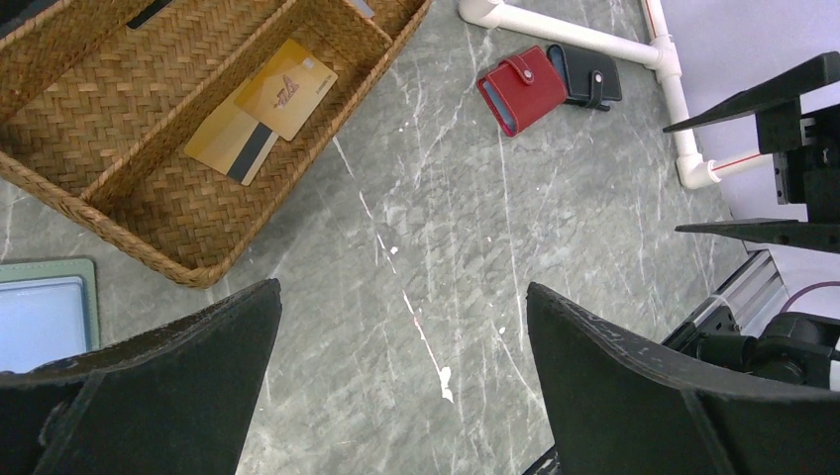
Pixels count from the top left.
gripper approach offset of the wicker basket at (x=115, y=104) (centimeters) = 19.2
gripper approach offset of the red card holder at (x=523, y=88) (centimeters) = 36.1
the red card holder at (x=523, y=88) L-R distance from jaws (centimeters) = 12.2 right
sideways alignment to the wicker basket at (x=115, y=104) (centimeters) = 22.0 left
